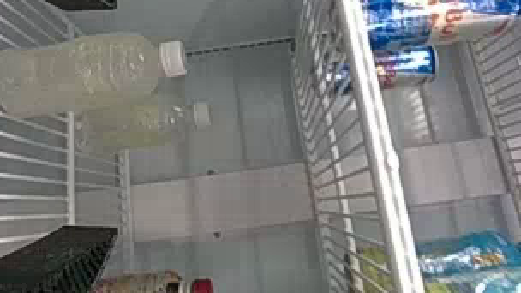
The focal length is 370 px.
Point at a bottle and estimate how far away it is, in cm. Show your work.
Position in the image: (88, 72)
Endpoints: (83, 38), (95, 106)
Span in the image = √((95 − 83)² + (106 − 38)²) = 69 px
Actual span ≈ 5.6 cm
Distance = focal length × actual span ÷ span in the image = 370 × 5.6 ÷ 69 = 30.0 cm
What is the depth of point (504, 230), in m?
0.541
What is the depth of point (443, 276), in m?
0.261
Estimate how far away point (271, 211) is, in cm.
54.3
